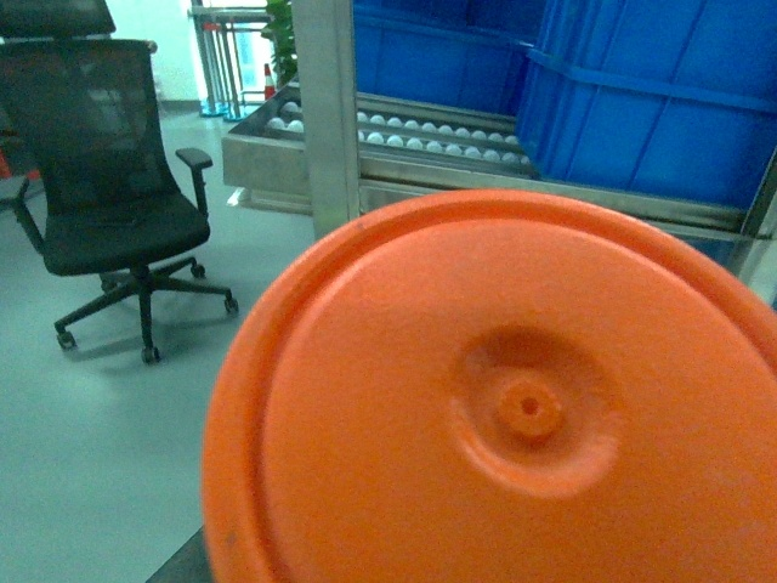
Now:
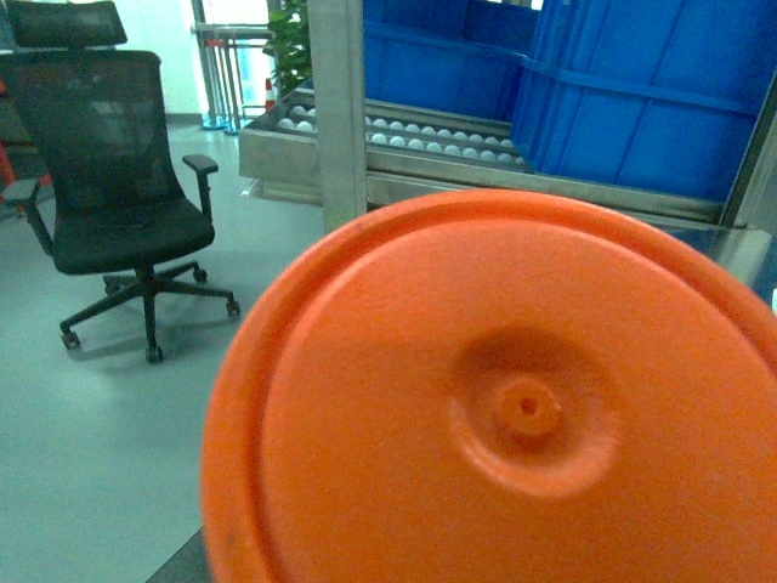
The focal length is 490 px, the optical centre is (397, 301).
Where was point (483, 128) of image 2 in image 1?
[487, 123]
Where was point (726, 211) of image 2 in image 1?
[749, 219]
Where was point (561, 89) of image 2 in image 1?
[571, 87]
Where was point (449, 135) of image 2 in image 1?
[451, 132]
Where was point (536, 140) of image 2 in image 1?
[543, 140]
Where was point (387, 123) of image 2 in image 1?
[385, 119]
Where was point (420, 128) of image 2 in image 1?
[420, 124]
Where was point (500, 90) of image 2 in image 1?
[505, 82]
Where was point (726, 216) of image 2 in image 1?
[749, 225]
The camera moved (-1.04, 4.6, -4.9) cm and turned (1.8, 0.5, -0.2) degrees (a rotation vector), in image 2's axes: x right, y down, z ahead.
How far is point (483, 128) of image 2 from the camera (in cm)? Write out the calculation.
Match in image 1: (487, 123)
Lens distortion: small
Corrected for the turn = (487, 123) rotated by (-1.8, -0.5, 0.2) degrees = (482, 141)
Disparity in y = 141 - 128 = 13 px
Pixels from centre = 141 - 301 = -160 px
Depth = (focal length × move down - pixels from centre × move ahead) / disparity = (490 × 4.6 - (-160) × (-4.9)) / 13 = (2254 - 784) / 13 = 1470 / 13 = 113.1 cm
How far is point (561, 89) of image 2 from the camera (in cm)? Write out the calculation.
Match in image 1: (571, 87)
Lens distortion: small
Corrected for the turn = (571, 87) rotated by (-1.8, -0.5, 0.2) degrees = (565, 106)
Disparity in y = 106 - 89 = 17 px
Pixels from centre = 106 - 301 = -195 px
Depth = (focal length × move down - pixels from centre × move ahead) / disparity = (490 × 4.6 - (-195) × (-4.9)) / 17 = (2254 - 955.5) / 17 = 1298.5 / 17 = 76.4 cm
